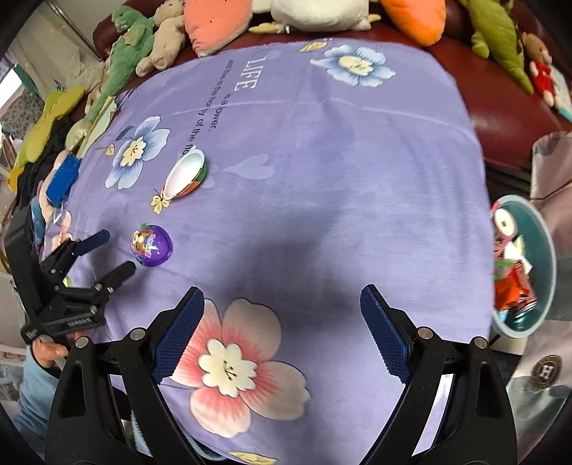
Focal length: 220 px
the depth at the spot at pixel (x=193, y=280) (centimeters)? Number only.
21.6
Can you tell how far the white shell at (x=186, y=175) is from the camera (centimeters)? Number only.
23.5
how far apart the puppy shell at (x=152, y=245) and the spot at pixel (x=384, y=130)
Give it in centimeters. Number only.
30.3
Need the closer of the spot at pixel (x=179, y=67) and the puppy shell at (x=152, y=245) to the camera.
puppy shell at (x=152, y=245)
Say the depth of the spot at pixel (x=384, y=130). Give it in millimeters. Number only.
220
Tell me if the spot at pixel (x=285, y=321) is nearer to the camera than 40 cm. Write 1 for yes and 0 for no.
1
